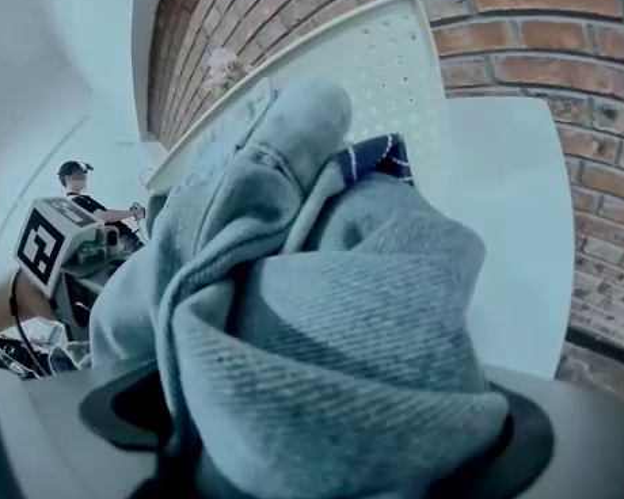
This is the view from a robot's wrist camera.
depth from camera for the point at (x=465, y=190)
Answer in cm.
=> Roughly 22.2 cm.
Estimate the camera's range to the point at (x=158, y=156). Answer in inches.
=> Roughly 74.7 in.
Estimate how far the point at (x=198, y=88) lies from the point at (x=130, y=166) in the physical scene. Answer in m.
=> Roughly 1.830 m.
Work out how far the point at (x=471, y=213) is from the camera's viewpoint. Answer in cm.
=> Roughly 21.5 cm.
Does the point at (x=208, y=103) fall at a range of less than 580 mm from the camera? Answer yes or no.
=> No.
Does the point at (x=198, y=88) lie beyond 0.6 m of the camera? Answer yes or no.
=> Yes.
